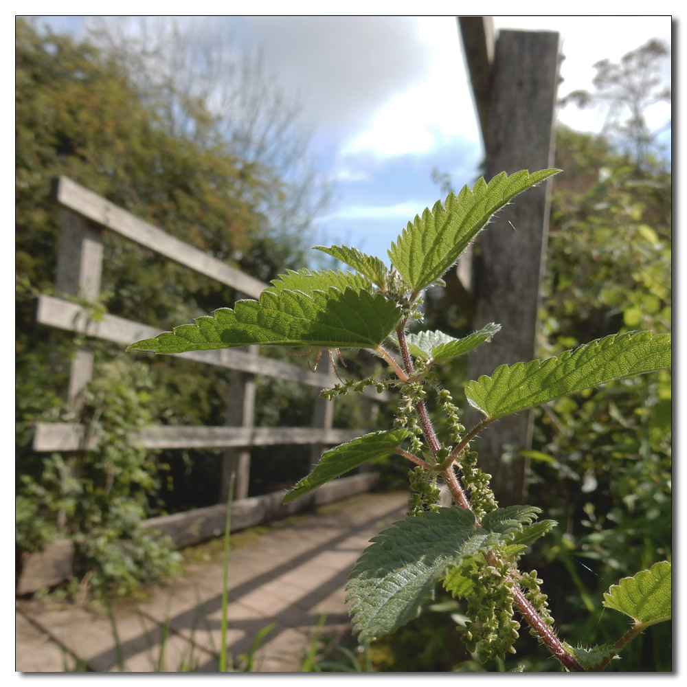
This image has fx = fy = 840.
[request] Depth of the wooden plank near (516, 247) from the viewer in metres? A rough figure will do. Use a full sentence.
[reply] Along the camera's viewing axis, the wooden plank near (516, 247) is 2.3 m out.
